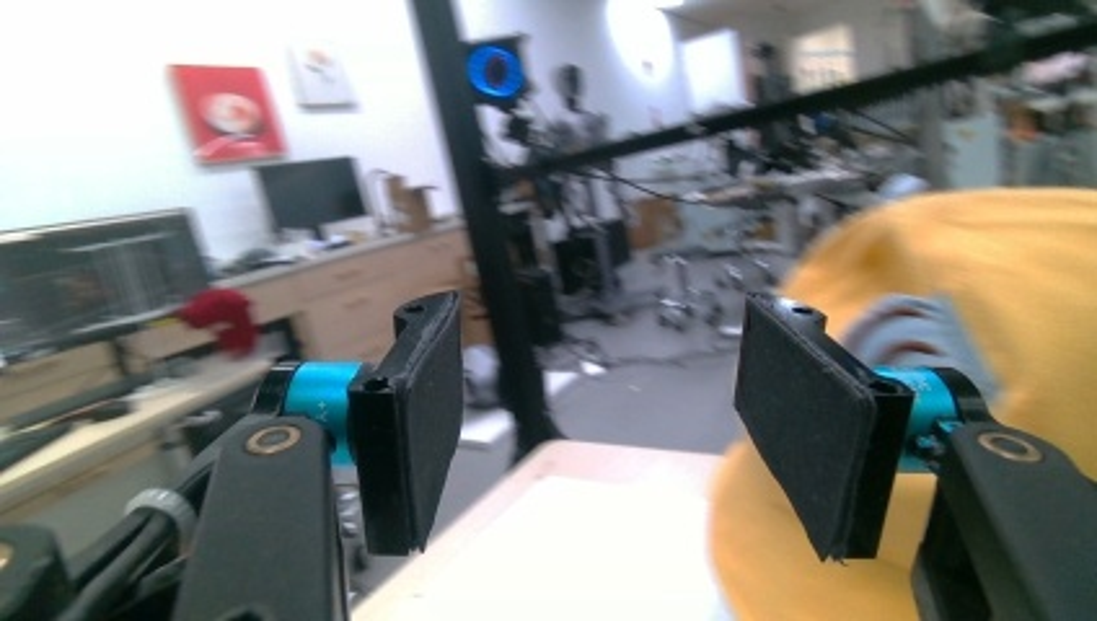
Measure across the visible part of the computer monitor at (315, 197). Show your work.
Actual size ≈ 56.7 cm
Edge pixels: (268, 204), (361, 192)
Apparent size = √((361 - 268)² + (204 - 192)²) = 94 px
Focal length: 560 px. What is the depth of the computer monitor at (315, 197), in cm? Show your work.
Depth = focal length × actual size / apparent size = 560 × 56.7 / 94 = 337.8 cm
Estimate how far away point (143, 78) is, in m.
2.757
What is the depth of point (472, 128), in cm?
134.3
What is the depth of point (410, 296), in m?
3.275
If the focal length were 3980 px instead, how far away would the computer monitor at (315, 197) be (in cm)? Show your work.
Depth = focal length × actual size / apparent size = 3980 × 56.7 / 94 = 2400.7 cm
